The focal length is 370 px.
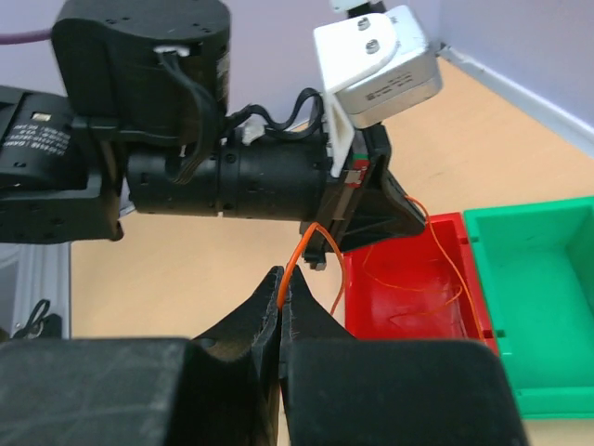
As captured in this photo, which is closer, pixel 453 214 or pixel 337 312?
pixel 453 214

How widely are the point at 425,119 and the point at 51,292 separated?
62.0 cm

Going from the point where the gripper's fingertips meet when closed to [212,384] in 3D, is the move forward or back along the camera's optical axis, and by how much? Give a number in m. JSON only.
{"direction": "back", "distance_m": 0.108}

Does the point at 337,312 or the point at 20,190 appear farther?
the point at 337,312

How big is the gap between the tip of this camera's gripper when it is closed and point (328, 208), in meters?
0.072

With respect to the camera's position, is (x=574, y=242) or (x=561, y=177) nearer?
(x=574, y=242)

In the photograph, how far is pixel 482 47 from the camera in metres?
0.582

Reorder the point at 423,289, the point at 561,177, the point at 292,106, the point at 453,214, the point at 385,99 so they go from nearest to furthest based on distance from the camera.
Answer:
1. the point at 385,99
2. the point at 453,214
3. the point at 423,289
4. the point at 561,177
5. the point at 292,106

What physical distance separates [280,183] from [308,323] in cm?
13.0

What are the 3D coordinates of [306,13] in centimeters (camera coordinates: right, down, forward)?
(1.2, -31.3, 53.7)

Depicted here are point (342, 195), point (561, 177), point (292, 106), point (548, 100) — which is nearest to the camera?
point (342, 195)

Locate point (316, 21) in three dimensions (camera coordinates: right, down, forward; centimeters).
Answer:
(2.7, -30.8, 55.1)

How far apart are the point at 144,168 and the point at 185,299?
32.1 centimetres

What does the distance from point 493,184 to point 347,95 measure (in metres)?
0.379

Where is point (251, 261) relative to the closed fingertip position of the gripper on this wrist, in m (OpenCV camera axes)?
(-0.058, 0.028, 0.338)

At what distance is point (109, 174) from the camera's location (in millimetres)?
187

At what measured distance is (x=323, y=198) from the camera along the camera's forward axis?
0.203 metres

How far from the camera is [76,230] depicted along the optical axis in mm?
196

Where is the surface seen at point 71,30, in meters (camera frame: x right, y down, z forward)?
(-0.087, -0.074, 0.138)

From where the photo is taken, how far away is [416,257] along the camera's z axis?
41.1 centimetres

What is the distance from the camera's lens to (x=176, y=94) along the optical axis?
15.9 centimetres

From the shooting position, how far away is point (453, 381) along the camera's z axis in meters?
0.031

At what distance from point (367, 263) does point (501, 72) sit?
1.300 ft

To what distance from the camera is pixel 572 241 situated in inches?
14.59

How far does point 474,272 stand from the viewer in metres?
0.325

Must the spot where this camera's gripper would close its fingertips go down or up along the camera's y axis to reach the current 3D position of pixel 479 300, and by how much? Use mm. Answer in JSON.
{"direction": "down", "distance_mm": 44}

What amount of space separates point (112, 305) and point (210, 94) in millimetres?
439
